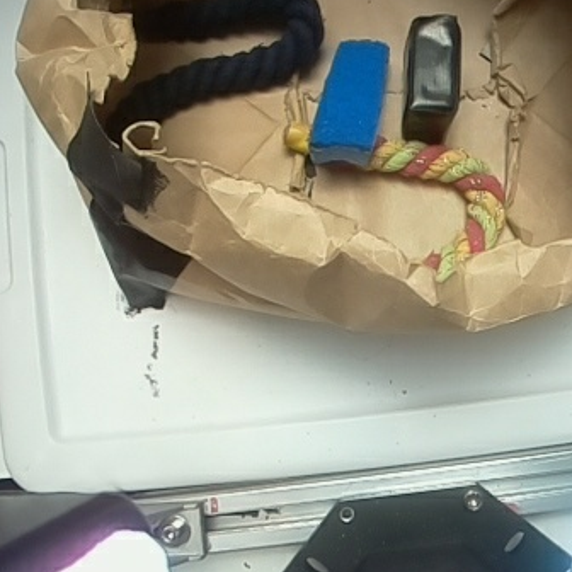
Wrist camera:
- How broad is the blue sponge? Report lengths in millimeters. Leave out the unit.
= 28
- Give the depth of the black block relative to the camera. Report lengths in millimeters. Leave out the unit.
= 251
